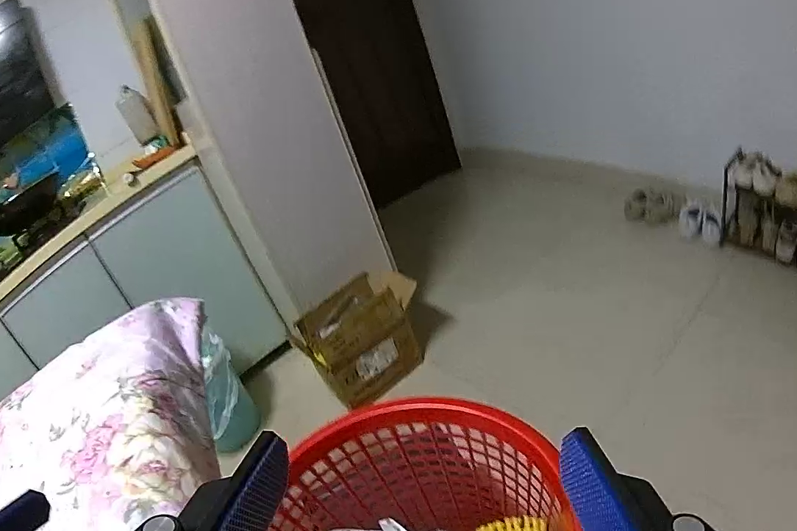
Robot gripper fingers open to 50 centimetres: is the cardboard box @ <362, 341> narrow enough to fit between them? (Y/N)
Y
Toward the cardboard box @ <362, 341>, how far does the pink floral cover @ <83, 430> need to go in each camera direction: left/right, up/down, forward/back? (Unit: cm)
17.5 centimetres to the right, 5.8 centimetres up and 80.3 centimetres forward
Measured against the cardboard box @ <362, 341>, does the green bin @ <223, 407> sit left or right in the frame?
left
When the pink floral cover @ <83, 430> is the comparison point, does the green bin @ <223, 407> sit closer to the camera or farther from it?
farther
